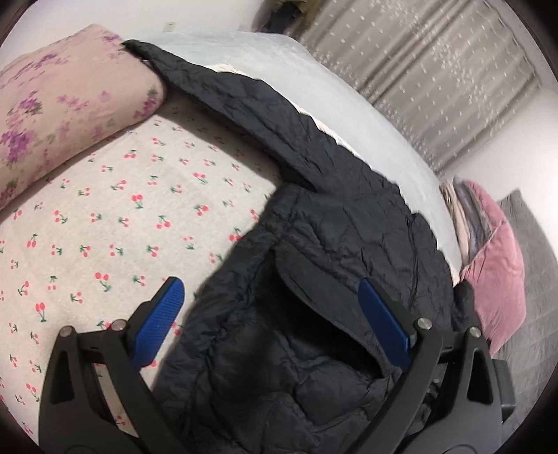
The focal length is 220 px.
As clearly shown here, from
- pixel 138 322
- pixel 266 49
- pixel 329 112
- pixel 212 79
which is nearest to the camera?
pixel 138 322

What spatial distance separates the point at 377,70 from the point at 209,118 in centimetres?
214.7

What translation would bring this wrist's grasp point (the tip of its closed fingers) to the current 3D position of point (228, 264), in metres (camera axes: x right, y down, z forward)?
(-0.036, 0.004, 0.051)

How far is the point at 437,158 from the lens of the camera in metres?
1.856

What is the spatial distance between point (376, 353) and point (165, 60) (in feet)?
1.444

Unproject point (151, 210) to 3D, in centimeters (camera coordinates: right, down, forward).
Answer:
(-11.5, -1.0, 18.5)

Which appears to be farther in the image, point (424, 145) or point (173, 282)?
point (424, 145)

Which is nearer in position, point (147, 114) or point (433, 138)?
point (147, 114)

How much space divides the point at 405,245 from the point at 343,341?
0.270m

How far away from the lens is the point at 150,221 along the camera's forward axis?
18.0 centimetres

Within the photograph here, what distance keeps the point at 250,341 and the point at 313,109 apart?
1.767ft

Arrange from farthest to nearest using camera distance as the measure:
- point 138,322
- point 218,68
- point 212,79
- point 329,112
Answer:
point 329,112 > point 218,68 > point 212,79 > point 138,322

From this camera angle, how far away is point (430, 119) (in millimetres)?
1631

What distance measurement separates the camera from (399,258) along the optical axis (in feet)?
1.000

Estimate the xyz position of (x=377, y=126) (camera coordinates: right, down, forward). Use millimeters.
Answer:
(487, -423, 817)

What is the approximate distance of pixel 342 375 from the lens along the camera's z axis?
0.146 metres

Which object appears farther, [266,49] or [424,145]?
[424,145]

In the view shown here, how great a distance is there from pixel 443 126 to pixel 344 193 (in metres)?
2.409

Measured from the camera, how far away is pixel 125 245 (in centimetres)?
15.8

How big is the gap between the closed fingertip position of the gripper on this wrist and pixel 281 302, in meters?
0.054

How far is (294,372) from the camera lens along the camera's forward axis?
136 millimetres

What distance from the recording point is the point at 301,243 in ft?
0.739

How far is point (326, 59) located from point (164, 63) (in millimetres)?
2111

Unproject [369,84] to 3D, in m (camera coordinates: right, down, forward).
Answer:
(0.994, -1.360, 1.665)

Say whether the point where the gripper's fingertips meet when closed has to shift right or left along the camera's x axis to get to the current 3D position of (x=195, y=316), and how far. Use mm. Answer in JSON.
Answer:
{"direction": "left", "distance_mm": 56}

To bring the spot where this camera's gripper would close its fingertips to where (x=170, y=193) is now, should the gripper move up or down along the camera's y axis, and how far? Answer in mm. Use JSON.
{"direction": "up", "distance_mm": 63}

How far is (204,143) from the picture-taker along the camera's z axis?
26.1 cm
